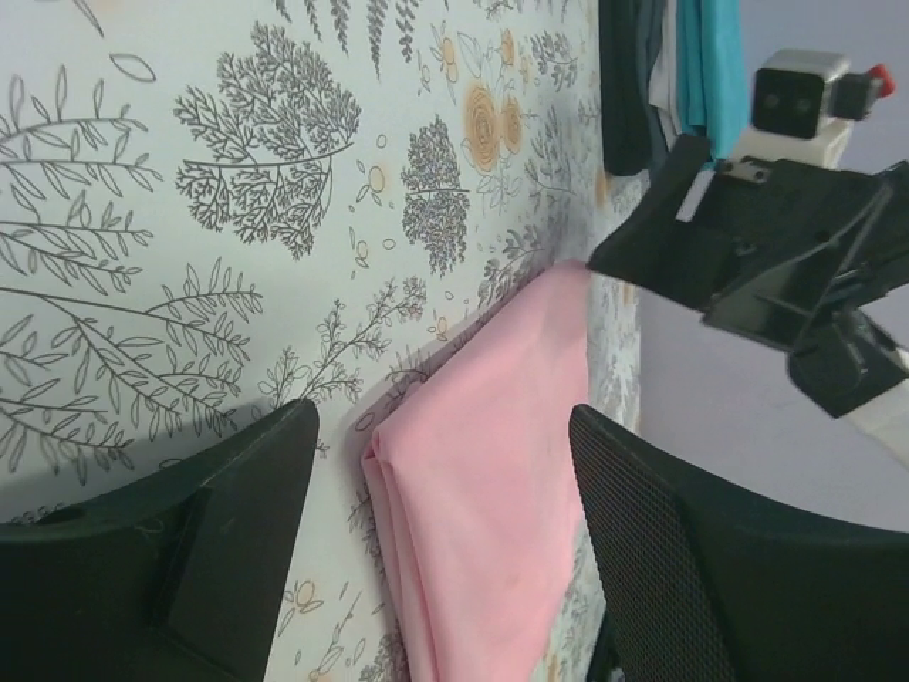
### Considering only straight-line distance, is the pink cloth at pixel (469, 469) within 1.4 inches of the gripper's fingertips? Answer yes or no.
No

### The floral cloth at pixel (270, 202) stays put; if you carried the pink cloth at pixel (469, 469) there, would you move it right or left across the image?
left

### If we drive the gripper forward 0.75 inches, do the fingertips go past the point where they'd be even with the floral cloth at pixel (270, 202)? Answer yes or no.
No

